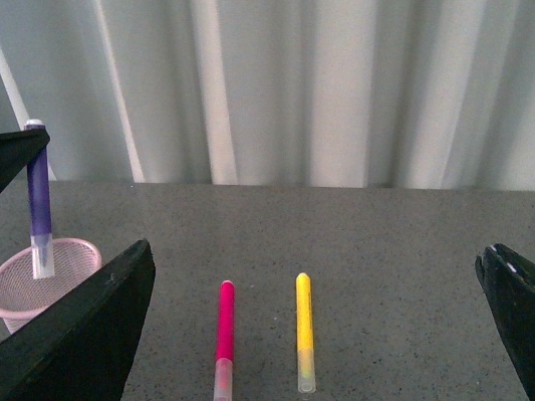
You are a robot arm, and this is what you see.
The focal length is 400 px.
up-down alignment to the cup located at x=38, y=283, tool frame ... 0.20 metres down
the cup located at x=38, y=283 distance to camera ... 0.36 metres
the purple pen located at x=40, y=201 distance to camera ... 0.33 metres
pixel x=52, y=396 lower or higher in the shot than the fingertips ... lower
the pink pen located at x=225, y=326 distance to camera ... 0.41 metres
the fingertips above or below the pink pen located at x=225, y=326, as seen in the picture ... above
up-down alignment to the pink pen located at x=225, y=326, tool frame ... 0.28 metres down
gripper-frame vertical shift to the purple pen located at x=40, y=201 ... 0.12 metres down
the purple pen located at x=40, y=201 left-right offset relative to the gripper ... 0.21 metres to the left
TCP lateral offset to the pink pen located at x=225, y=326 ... 0.06 metres to the left
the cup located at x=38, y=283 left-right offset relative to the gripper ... 0.23 metres to the left
